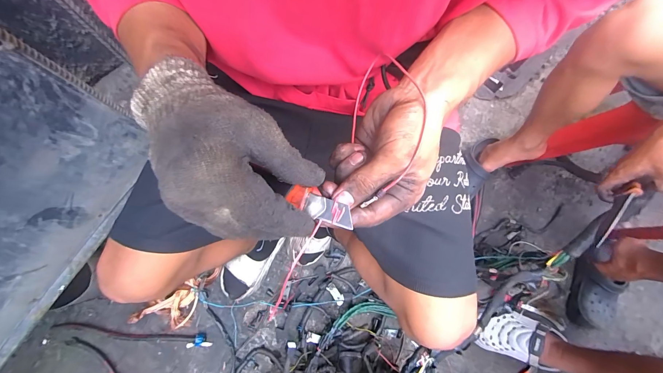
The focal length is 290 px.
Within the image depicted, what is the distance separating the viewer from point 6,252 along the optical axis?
456mm

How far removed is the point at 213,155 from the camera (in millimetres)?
180

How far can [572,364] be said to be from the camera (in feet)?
2.159

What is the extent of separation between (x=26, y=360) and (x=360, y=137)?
1009mm

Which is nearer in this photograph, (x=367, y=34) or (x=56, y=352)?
(x=367, y=34)

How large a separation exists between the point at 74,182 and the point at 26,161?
0.291 feet

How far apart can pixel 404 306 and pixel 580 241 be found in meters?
0.419

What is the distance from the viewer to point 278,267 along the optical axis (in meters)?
0.832

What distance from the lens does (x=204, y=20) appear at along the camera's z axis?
28.3 cm

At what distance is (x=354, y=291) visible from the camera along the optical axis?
803mm

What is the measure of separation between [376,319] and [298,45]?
2.428 ft

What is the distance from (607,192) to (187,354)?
1018mm

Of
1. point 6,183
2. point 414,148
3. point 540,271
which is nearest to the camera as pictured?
point 414,148

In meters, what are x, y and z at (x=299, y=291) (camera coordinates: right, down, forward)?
(-0.090, 0.296, 0.812)

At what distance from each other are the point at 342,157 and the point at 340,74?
0.145 metres

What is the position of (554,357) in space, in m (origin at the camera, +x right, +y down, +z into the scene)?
(0.535, 0.410, 0.694)

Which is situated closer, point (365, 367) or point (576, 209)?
point (365, 367)

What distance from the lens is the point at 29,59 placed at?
351mm

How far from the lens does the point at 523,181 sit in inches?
35.78

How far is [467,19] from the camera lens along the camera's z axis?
26.7 cm

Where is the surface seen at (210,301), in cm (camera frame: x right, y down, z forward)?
(-33.5, 31.7, 79.8)

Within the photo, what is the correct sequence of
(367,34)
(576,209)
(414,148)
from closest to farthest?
(414,148) → (367,34) → (576,209)

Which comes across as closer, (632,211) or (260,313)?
(632,211)
